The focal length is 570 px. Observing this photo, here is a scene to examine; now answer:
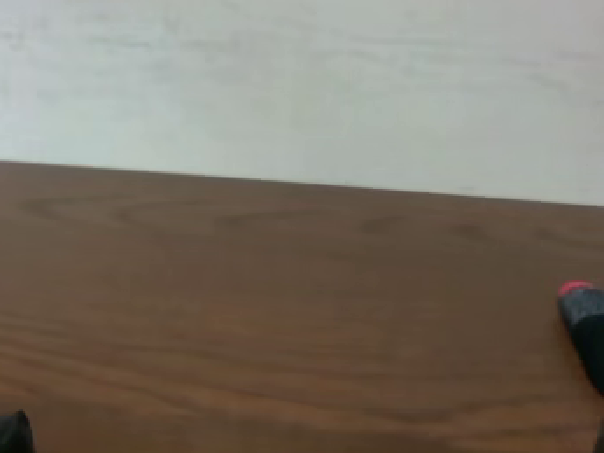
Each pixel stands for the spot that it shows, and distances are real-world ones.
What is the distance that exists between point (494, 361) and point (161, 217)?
1.092 ft

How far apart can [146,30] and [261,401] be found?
0.41 m

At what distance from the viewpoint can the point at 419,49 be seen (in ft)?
1.81

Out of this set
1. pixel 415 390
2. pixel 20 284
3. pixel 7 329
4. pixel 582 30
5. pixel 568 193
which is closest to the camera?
pixel 415 390

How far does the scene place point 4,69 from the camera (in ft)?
2.05

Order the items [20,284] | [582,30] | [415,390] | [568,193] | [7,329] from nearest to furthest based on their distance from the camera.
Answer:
[415,390]
[7,329]
[20,284]
[582,30]
[568,193]

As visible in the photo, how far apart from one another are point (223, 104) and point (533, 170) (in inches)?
13.06

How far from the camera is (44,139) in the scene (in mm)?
655

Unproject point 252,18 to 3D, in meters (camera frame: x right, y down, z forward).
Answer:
(-0.047, -0.202, 0.563)

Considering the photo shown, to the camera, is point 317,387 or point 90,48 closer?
point 317,387

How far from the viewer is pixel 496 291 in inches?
17.78

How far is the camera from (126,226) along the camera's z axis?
1.758ft

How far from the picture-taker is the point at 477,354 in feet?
1.25

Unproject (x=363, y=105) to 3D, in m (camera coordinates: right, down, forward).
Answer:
(0.063, -0.123, 0.585)

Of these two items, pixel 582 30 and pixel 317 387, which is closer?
pixel 317 387

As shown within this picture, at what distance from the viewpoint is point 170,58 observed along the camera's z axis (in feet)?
1.94

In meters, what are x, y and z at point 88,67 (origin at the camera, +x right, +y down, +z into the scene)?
(-0.225, -0.167, 0.610)

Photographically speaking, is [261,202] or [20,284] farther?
[261,202]

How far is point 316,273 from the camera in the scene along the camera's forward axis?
468 millimetres

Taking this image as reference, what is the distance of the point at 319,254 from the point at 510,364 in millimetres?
188

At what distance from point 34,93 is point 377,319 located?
0.46 metres

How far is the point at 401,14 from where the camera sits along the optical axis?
0.54 m

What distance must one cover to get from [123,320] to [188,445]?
12.9 centimetres
